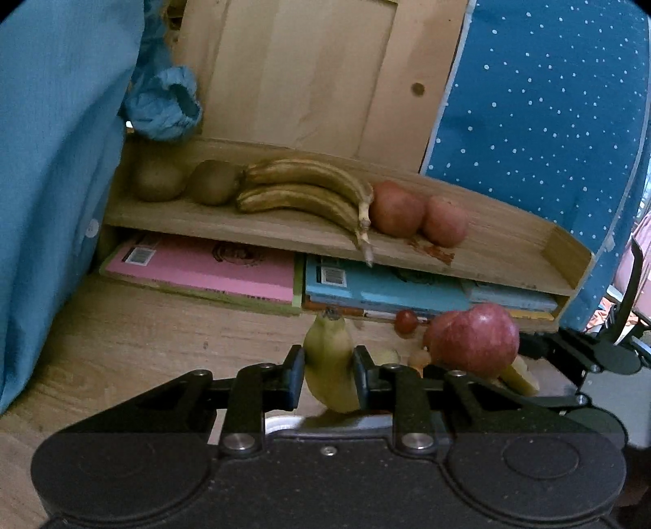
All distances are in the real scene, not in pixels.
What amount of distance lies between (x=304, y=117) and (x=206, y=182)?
0.489 feet

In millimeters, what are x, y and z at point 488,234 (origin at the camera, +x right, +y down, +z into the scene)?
(248, -71, 422)

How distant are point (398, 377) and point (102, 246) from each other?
1.113ft

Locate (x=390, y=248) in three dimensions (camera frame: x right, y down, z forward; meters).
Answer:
(0.068, -0.035, 0.329)

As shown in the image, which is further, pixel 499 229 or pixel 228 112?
pixel 499 229

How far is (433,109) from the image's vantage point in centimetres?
33.2

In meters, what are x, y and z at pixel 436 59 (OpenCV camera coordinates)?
(0.136, -0.278, 0.291)

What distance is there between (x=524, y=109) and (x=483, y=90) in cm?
7.7

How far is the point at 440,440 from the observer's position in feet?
0.19

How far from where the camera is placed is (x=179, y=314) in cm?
26.4

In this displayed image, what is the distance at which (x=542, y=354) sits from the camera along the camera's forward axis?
0.18 meters

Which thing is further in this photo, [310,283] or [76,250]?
[310,283]

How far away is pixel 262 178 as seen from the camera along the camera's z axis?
12.11 inches

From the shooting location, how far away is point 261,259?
345mm

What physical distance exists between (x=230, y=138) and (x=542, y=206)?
52.2 cm

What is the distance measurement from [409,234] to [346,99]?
185mm

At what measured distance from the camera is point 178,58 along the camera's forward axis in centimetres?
27.1

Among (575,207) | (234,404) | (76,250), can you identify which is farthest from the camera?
(575,207)

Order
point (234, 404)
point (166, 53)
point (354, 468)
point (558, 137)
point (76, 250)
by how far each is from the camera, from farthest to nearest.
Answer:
1. point (558, 137)
2. point (166, 53)
3. point (76, 250)
4. point (234, 404)
5. point (354, 468)

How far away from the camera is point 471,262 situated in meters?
0.35

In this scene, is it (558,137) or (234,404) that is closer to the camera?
(234,404)

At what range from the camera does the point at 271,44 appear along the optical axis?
283 millimetres

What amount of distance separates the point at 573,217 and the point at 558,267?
0.11 metres
